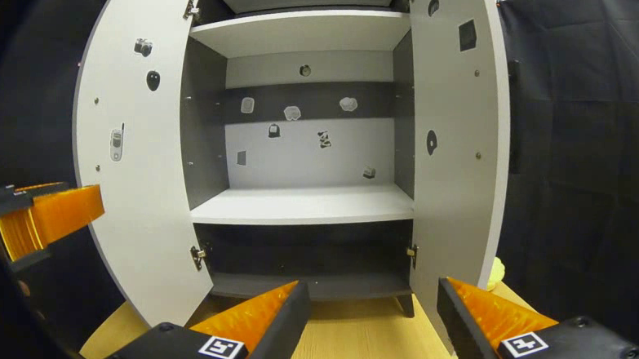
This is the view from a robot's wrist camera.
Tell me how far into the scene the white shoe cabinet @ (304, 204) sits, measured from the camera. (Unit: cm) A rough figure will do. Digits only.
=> 57
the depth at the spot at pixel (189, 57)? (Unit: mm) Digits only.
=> 502
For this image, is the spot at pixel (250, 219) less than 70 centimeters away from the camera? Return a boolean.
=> true
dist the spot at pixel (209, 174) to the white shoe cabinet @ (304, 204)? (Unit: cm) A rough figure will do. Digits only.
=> 28
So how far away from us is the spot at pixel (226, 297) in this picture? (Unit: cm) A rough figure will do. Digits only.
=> 63
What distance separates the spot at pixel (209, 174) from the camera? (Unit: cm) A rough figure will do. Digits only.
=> 65
